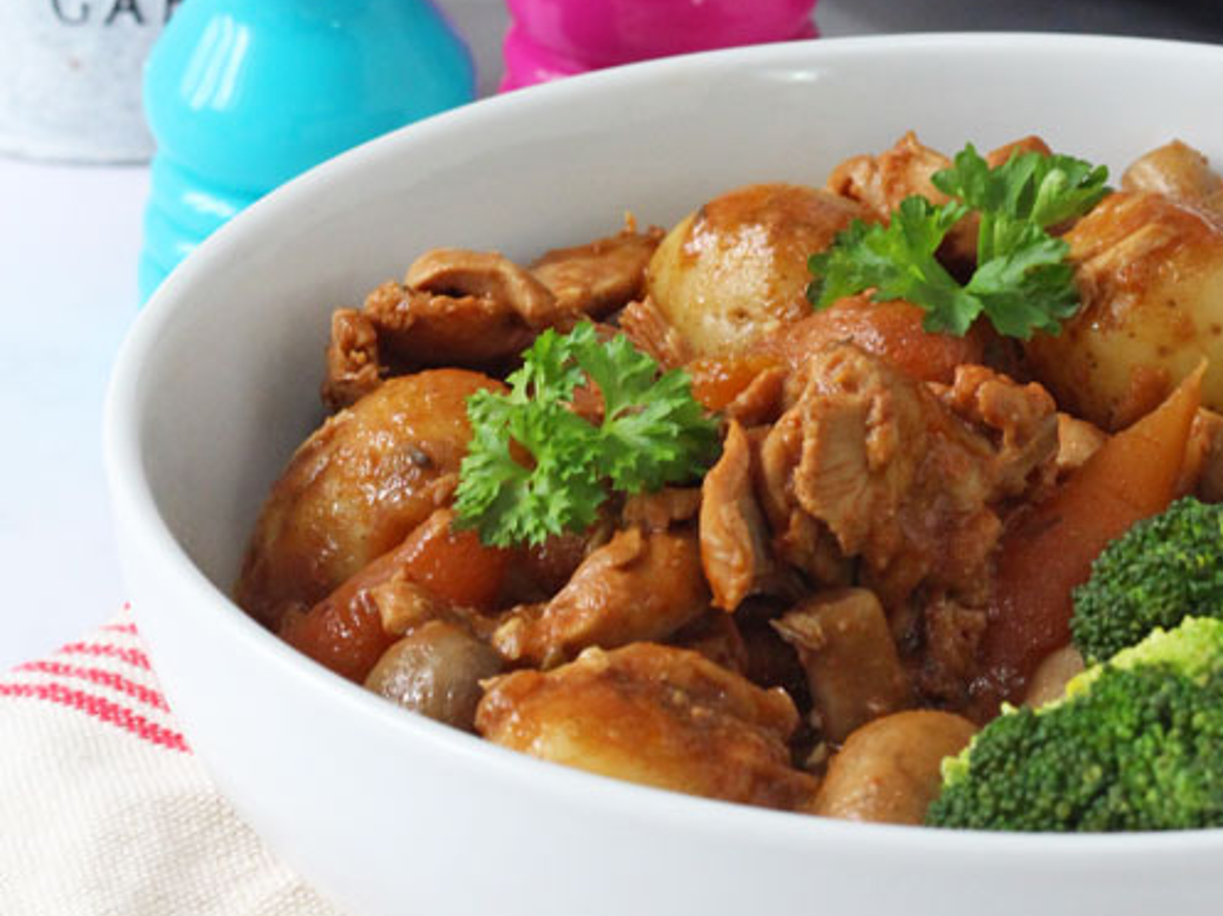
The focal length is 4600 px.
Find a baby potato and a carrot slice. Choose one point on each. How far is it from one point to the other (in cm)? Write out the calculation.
Baby potato: at (653, 722), depth ≈ 53.2 cm
Carrot slice: at (1081, 538), depth ≈ 59.0 cm
Difference across the image ≈ 5.5 cm
Depth difference = 59.0 - 53.2 = 5.8 cm
Distance = √(difference across the image² + depth difference²) = √(5.5² + 5.8²) = 8.0 cm
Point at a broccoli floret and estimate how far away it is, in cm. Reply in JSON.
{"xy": [1184, 744], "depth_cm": 52.0}
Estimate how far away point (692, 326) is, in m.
0.626
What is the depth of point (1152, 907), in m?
0.493
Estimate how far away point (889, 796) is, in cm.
53.2
